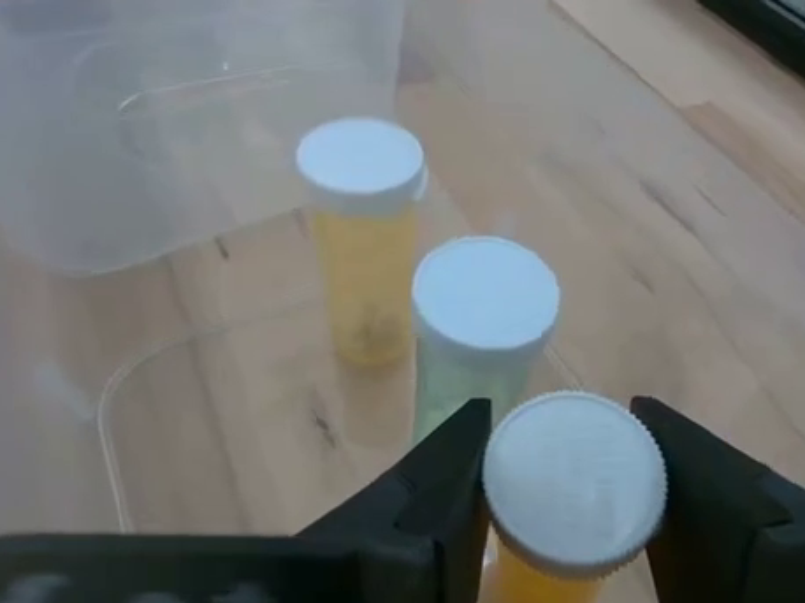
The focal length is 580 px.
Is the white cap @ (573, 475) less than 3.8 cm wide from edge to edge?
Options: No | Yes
Yes
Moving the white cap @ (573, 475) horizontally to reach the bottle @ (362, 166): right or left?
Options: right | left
left
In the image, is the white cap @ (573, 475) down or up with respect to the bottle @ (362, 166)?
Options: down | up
down
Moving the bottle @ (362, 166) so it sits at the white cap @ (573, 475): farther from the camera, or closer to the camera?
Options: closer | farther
closer
